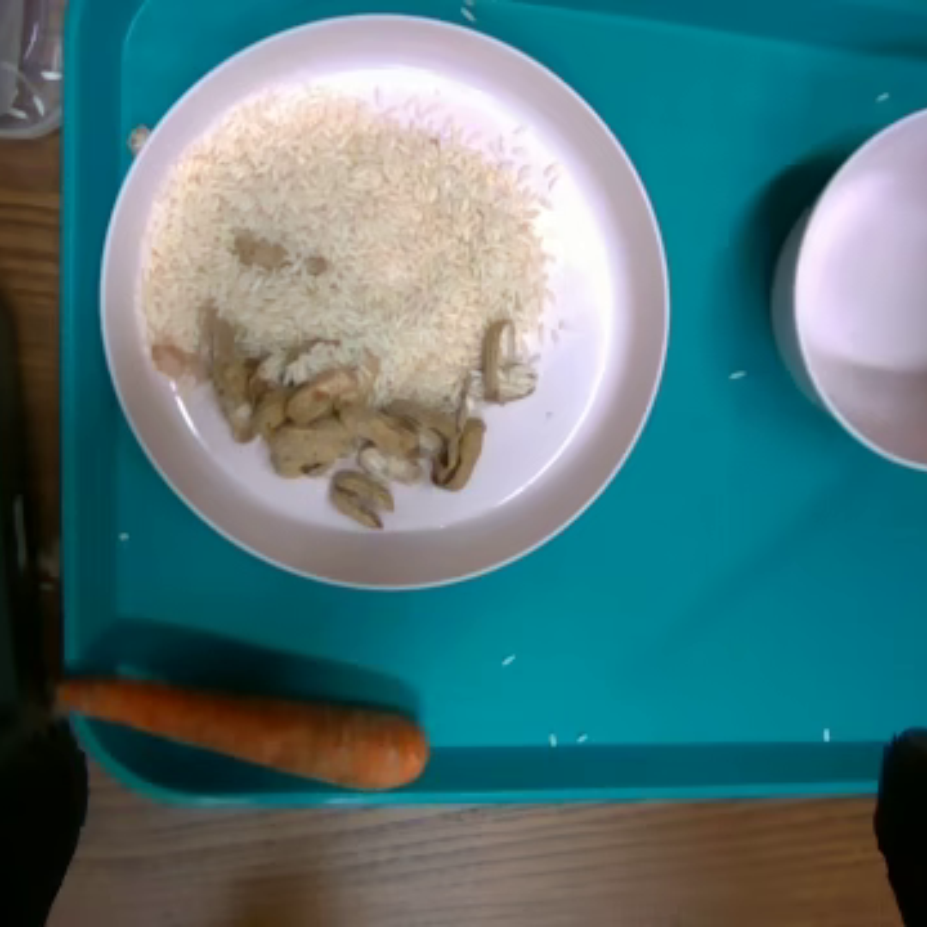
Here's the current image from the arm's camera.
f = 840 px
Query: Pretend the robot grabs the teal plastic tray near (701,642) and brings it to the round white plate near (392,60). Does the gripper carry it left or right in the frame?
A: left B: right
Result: A
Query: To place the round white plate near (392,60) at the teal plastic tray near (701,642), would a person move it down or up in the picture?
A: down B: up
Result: A
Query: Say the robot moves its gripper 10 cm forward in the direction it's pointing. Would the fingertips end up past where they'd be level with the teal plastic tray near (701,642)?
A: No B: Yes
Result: A
